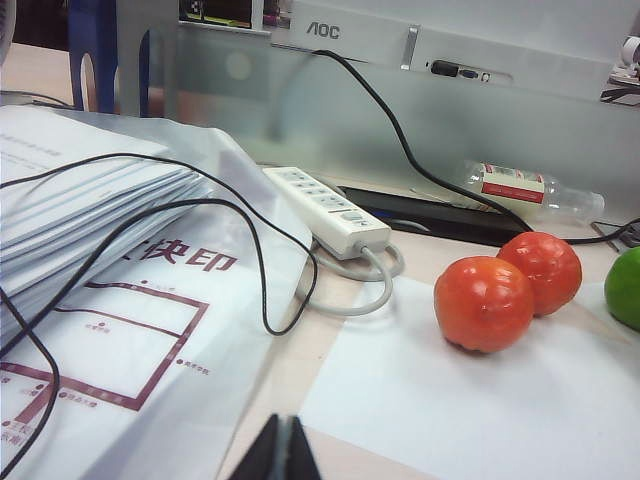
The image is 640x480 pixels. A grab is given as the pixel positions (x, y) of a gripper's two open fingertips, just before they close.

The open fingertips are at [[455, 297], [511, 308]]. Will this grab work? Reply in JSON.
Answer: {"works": false, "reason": "too_narrow"}

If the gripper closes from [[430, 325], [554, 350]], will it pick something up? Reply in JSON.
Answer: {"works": false, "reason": "misses"}

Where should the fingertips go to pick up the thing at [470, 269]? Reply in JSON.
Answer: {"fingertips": [[427, 292], [540, 313]]}

